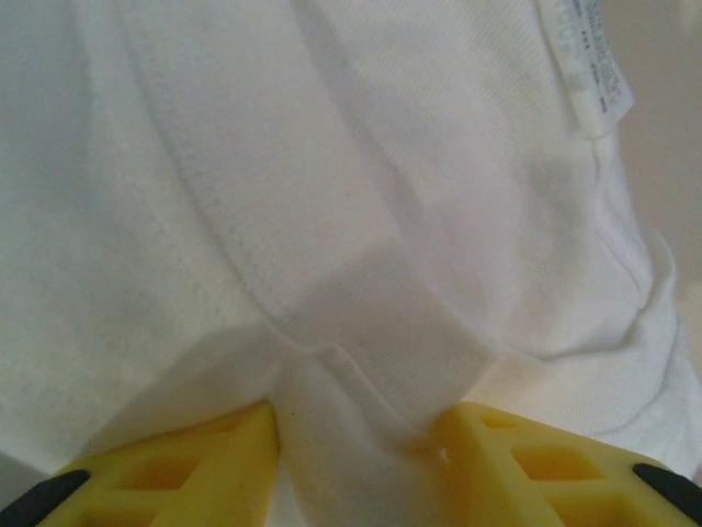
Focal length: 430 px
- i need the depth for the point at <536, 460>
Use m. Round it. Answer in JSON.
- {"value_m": 0.07}
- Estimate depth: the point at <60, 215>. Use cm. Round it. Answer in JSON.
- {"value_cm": 8}
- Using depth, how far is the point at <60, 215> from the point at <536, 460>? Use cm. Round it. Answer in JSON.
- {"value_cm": 9}
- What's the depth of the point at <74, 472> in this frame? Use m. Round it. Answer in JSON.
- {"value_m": 0.06}
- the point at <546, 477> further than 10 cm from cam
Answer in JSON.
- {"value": false}
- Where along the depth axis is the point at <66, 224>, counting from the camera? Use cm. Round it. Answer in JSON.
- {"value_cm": 8}
